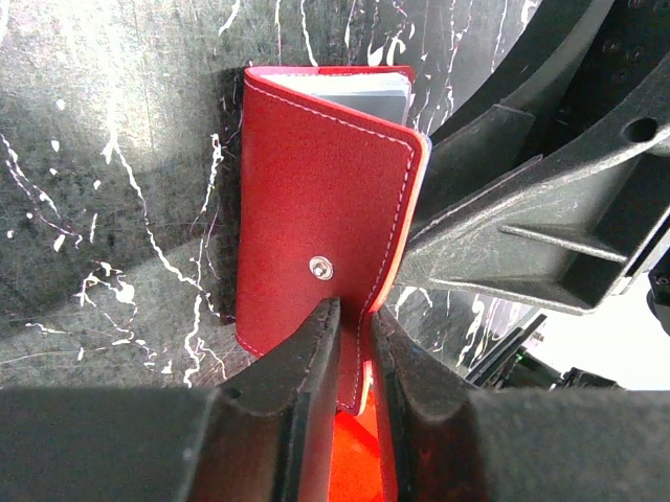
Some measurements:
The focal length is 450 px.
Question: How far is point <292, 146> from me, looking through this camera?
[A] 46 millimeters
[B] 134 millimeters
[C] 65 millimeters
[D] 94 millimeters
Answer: [B] 134 millimeters

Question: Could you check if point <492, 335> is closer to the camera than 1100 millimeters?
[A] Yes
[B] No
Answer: [A] Yes

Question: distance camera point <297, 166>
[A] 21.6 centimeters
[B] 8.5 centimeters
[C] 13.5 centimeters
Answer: [C] 13.5 centimeters

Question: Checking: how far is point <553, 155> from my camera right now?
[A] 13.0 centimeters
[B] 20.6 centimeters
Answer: [A] 13.0 centimeters

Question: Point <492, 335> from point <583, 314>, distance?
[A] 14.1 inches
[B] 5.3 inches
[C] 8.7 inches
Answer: [A] 14.1 inches

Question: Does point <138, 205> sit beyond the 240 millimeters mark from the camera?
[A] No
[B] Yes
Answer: [A] No

